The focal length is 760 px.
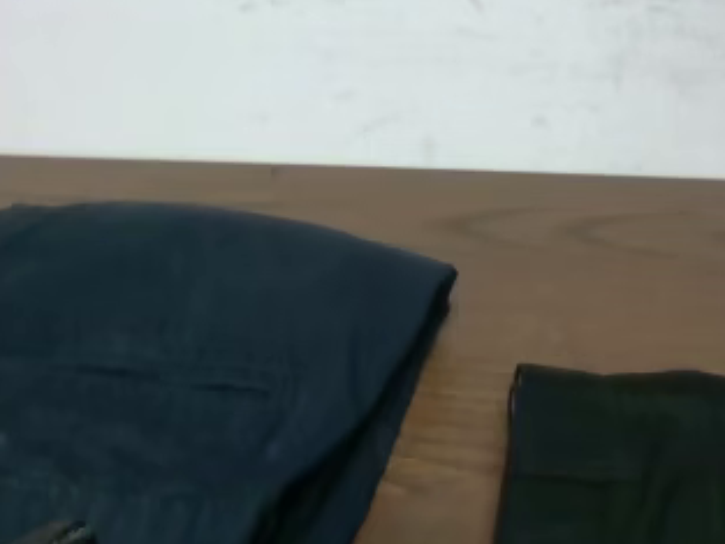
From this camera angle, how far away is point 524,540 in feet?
0.915

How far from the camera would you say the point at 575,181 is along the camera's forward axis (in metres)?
0.578

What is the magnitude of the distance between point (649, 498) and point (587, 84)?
0.352m

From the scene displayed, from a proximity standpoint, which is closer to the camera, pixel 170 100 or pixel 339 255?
pixel 339 255

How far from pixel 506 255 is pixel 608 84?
6.63 inches

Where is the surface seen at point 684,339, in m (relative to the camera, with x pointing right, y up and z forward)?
(0.179, -0.037, 0.397)

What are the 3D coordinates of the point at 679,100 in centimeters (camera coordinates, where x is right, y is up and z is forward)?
(23.9, 13.0, 54.3)

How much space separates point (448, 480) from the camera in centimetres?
32.1

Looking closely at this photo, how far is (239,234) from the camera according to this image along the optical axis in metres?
0.406

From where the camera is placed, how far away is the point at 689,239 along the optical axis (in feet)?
1.617

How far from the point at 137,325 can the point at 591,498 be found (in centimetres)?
21.3

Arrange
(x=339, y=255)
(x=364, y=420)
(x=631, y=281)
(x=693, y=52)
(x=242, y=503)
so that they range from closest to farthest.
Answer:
(x=242, y=503)
(x=364, y=420)
(x=339, y=255)
(x=631, y=281)
(x=693, y=52)

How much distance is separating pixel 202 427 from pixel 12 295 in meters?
0.129

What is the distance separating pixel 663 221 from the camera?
0.518 metres

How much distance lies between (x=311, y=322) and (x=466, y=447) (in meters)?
0.091

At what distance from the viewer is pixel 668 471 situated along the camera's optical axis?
302 millimetres

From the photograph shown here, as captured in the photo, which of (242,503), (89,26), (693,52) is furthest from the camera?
(89,26)

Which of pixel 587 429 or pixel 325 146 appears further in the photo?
pixel 325 146

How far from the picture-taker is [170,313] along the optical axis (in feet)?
1.179

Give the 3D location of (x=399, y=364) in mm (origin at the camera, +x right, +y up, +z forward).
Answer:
(18, -42, 340)

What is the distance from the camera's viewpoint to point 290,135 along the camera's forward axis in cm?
61.1

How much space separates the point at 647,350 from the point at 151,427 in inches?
9.83

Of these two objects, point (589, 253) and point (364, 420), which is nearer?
point (364, 420)
